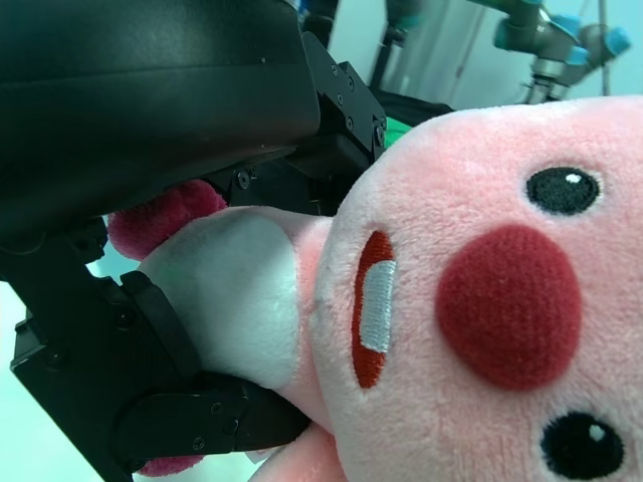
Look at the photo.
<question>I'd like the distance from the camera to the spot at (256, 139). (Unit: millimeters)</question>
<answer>76 mm</answer>
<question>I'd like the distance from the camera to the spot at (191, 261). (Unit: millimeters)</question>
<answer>91 mm</answer>
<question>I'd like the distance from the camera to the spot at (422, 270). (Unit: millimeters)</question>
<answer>71 mm</answer>
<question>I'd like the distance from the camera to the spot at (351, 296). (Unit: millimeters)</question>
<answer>79 mm</answer>
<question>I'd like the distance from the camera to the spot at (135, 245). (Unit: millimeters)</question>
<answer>99 mm</answer>
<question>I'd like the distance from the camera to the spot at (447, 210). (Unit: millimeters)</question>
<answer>71 mm</answer>
